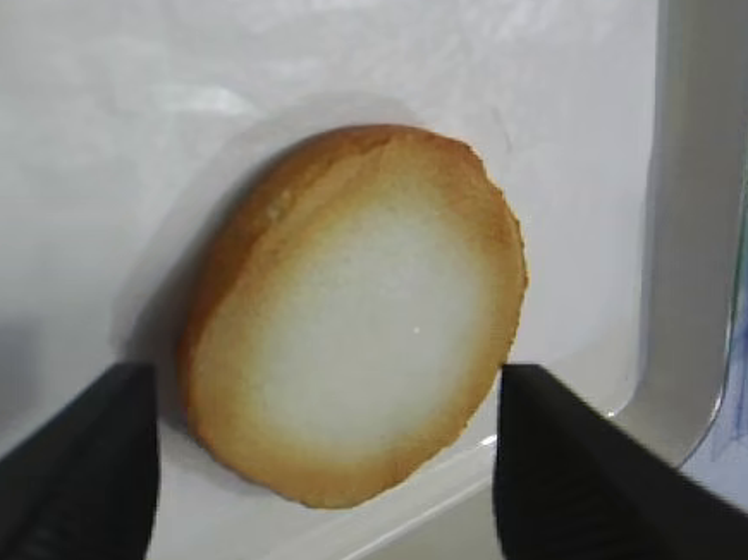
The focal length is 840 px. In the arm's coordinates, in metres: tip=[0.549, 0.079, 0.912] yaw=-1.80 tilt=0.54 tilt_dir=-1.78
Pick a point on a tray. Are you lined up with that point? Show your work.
Tray: at (700, 182)
Going straight down, the gripper lands at: (140, 247)
Gap right in the image ~ 0.168 m
Gap up in the image ~ -0.008 m, ignoring height (the point only appears above the landing spot because of the viewpoint)
Image right, in the arm's axes = (cos(yaw), sin(yaw)) = (cos(-1.80), sin(-1.80)) = (-0.227, -0.974)
Image up, in the arm's axes = (-sin(yaw), cos(yaw)) = (0.974, -0.227)
Move = gap right * image right + gap up * image up = 0.168 * (-0.227, -0.974) + (-0.008) * (0.974, -0.227) = (-0.046, -0.162) m
New position = tip + move = (0.549, 0.079) + (-0.046, -0.162) = (0.503, -0.083) m
Length of the move = sqrt((-0.046)**2 + (-0.162)**2) = 0.168 m
Lined up (within 0.02 m)? 0.168 >= 0.02, so no
